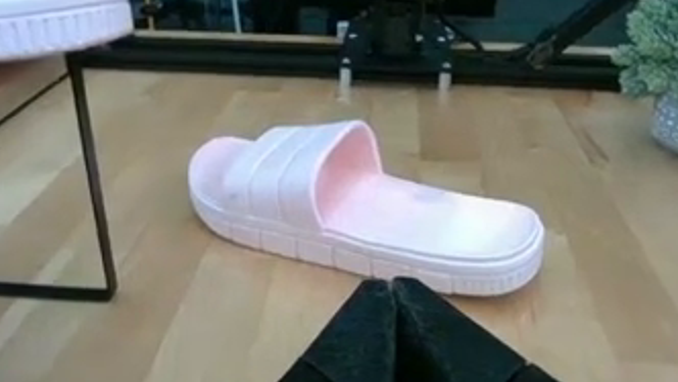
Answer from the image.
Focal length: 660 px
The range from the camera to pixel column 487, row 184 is 51.3 cm.
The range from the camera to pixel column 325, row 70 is 73.4 cm.
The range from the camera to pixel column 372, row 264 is 39.3 cm.
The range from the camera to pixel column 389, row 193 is 43.8 cm.
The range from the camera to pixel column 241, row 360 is 33.1 cm.
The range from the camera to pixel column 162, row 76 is 71.8 cm.
